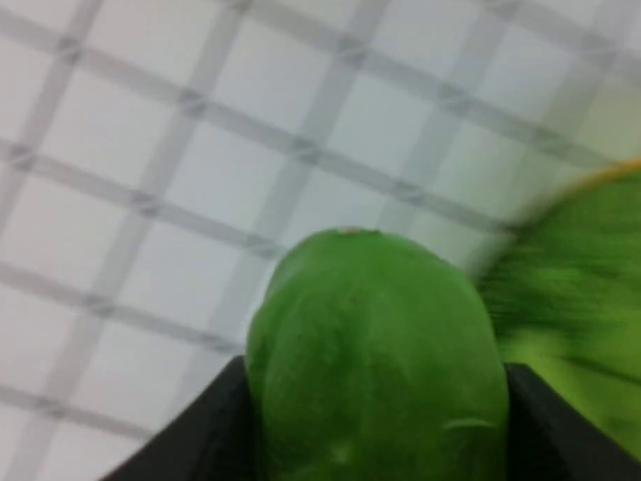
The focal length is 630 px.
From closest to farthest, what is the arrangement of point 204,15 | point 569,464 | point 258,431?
1. point 569,464
2. point 258,431
3. point 204,15

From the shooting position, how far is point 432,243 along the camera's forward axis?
0.874 feet

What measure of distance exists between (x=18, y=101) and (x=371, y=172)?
135 mm

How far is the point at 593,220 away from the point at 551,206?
0.02 meters

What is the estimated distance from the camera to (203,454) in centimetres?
8.3

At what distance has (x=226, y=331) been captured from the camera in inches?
10.10

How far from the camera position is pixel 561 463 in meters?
0.08

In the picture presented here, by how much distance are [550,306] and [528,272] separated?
0.062ft

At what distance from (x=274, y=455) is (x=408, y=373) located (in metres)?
0.02

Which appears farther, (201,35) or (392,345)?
(201,35)

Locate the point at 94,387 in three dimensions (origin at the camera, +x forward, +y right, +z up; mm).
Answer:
(250, -87, -57)

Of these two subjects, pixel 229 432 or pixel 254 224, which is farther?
pixel 254 224

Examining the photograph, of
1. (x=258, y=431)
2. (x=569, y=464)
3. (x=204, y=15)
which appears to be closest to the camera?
(x=569, y=464)

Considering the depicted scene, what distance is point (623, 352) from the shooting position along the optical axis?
0.28m

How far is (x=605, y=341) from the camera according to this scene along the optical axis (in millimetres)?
278

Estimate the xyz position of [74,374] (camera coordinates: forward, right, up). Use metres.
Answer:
(0.249, -0.094, -0.051)

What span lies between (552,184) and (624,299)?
6.3 cm

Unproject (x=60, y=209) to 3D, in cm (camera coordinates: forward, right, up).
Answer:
(24.6, -9.7, 1.1)

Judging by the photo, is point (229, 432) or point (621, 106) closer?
point (229, 432)

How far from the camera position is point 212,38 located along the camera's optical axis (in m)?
0.25

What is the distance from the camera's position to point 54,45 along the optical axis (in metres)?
0.24

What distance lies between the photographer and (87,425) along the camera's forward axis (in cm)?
25.1

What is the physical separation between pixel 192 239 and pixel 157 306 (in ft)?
0.10
